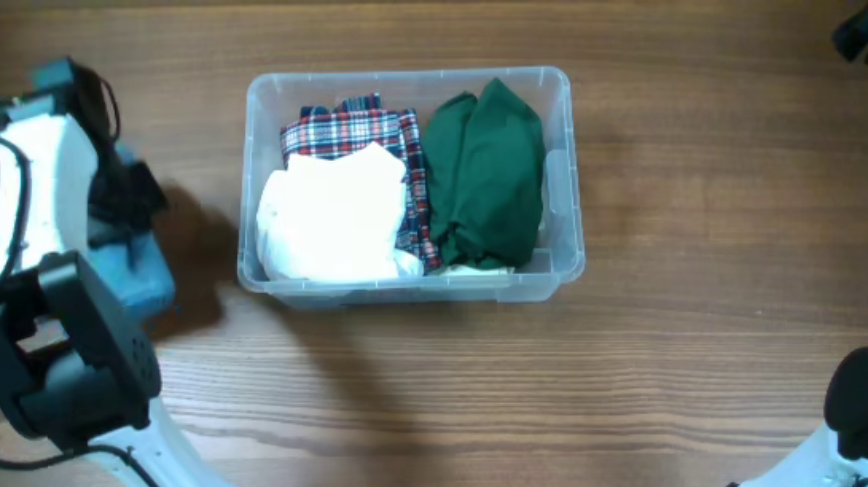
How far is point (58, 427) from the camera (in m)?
0.51
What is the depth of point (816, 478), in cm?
56.2
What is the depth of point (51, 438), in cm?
51.2
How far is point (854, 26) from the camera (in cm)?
63.5
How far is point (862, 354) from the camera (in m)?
0.51
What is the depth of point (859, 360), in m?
0.51
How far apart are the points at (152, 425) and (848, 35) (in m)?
0.67
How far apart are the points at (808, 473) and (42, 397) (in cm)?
56.9
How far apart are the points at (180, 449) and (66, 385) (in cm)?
13.4
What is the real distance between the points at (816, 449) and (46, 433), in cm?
57.1
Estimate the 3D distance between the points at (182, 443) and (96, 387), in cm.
13.4
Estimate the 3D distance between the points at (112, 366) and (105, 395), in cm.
2.1
